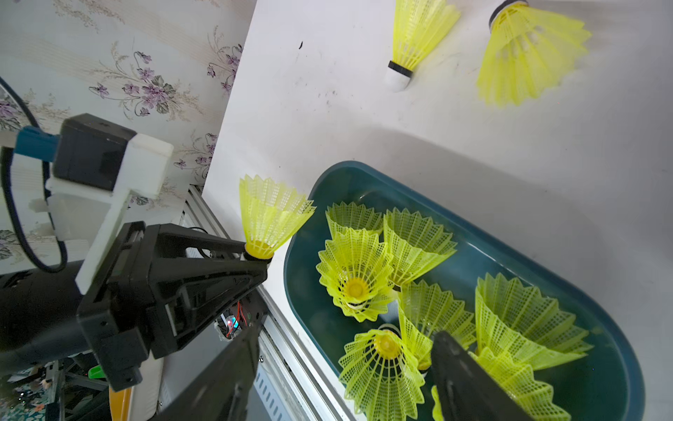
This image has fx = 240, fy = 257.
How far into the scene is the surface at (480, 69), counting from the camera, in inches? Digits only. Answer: 7.8
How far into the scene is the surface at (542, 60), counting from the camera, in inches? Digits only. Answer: 7.2
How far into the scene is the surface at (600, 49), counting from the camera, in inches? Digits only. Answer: 6.5
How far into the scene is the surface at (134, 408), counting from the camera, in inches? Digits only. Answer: 23.4
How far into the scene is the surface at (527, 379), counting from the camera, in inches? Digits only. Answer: 5.7
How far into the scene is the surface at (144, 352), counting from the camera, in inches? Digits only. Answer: 5.5
